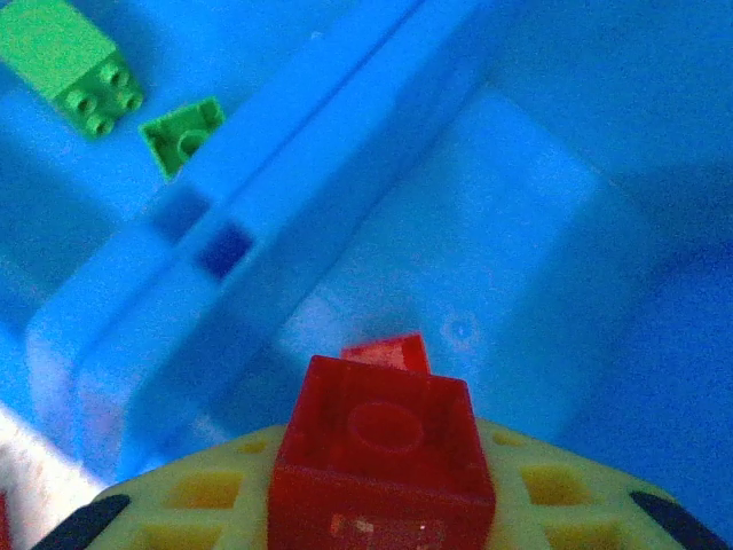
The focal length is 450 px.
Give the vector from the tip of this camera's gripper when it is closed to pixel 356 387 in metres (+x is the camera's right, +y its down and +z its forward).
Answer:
(-0.004, -0.014, -0.007)

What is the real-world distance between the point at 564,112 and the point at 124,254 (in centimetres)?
19.9

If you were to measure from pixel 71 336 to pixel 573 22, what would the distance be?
19.5 centimetres

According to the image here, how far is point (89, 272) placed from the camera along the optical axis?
7.8 cm

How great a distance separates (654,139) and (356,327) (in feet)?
0.49

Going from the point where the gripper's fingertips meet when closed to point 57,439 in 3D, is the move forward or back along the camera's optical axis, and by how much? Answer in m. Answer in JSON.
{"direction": "forward", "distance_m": 0.025}

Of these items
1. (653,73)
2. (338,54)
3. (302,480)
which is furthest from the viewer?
(653,73)

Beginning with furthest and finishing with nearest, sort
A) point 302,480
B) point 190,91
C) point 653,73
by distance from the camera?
point 190,91, point 653,73, point 302,480

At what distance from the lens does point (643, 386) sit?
0.600 feet

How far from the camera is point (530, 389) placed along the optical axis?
199 mm

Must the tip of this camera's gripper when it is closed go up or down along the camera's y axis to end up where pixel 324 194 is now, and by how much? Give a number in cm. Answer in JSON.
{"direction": "up", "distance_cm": 5.2}

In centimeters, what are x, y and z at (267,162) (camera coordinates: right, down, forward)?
(-1.9, -2.3, 8.6)

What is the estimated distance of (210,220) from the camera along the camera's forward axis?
0.08 meters

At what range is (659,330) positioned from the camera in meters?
0.20

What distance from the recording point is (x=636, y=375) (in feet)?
0.63

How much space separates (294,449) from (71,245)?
16.5 centimetres

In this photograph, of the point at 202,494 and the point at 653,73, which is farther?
the point at 653,73

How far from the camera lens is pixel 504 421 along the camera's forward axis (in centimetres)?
19.5

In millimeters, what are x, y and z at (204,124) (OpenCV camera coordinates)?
(-66, -63, 181)

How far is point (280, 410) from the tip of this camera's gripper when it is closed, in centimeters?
9.8

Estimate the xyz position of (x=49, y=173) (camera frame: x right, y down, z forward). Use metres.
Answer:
(-0.133, -0.044, 0.186)

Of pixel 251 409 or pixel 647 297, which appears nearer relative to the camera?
pixel 251 409

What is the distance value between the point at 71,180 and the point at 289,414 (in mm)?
134

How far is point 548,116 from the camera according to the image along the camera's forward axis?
0.21m

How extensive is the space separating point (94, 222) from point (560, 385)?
21.4cm

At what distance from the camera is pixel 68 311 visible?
0.08 metres
